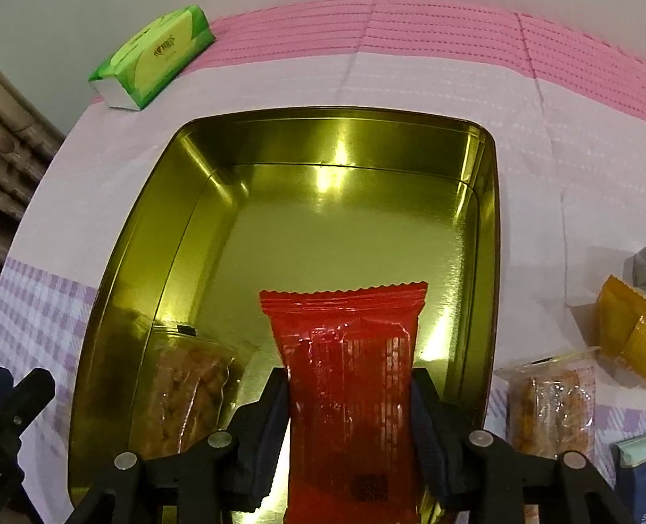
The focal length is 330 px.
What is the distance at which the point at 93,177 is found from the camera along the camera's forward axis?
0.272 meters

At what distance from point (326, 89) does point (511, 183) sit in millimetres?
149

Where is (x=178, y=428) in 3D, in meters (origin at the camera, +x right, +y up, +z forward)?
(-0.070, -0.075, 0.131)

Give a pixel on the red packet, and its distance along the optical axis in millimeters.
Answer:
[348, 399], 105 millimeters

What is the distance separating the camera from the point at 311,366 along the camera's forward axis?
11.0cm

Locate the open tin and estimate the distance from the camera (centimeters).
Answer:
(138, 261), 17.7 centimeters

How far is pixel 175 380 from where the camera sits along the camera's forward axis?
0.460ft

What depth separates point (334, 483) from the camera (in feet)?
0.318

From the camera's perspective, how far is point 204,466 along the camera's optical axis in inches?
2.58

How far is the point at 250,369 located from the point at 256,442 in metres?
0.080

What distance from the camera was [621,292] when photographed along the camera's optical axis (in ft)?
0.311

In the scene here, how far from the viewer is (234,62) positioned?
0.934 ft

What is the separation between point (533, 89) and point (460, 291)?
7.06 inches

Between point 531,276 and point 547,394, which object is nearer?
point 547,394

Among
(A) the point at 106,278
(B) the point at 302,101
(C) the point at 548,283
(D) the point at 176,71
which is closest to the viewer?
(C) the point at 548,283

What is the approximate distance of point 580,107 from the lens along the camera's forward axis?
0.173 m

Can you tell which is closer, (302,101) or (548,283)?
(548,283)

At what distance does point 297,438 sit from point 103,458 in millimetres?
129

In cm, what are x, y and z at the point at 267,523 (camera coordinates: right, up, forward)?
(-3.1, -12.6, 12.4)

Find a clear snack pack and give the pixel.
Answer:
(185,388)
